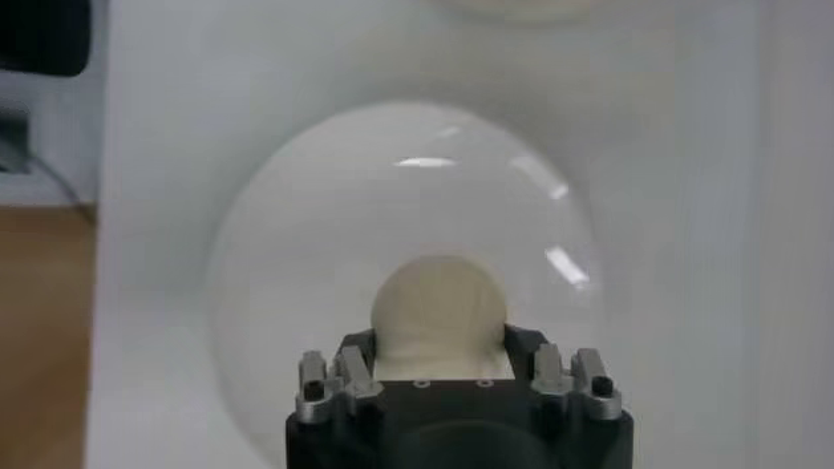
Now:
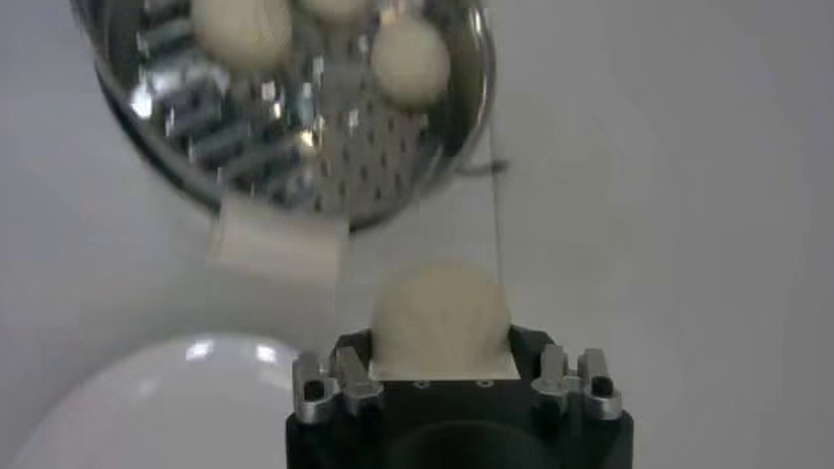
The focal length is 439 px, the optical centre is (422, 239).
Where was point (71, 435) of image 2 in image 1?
[282, 210]
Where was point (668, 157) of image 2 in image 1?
out of view
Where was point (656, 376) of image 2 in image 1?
out of view
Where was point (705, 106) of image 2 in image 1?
out of view
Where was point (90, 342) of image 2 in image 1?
[297, 114]
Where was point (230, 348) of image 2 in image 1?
[447, 138]
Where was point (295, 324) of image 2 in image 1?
[514, 128]
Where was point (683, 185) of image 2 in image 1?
out of view
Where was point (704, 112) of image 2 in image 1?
out of view
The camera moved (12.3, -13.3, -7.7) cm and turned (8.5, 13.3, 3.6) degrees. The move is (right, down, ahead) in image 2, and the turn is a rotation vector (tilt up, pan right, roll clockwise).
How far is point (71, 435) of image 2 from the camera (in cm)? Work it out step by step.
Match in image 1: (282, 210)
Lens distortion: small
Without the rotation = (282, 210) rotated by (-8.5, -13.3, -3.6) degrees = (158, 289)
Disparity in y = 289 − 435 = -146 px
Pixels from centre = 289 − 239 = 50 px
Depth = (focal length × move down − pixels from centre × move ahead) ÷ disparity = (439 × (-13.3) − 50 × (-7.7)) ÷ (-146) = (-5838.7 − (-385)) ÷ (-146) = -5453.7 ÷ (-146) = 37.4 cm
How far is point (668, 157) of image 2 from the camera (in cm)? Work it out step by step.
Match in image 1: out of view, so can't triangulate
Depth by eye ≈ 69.5 cm
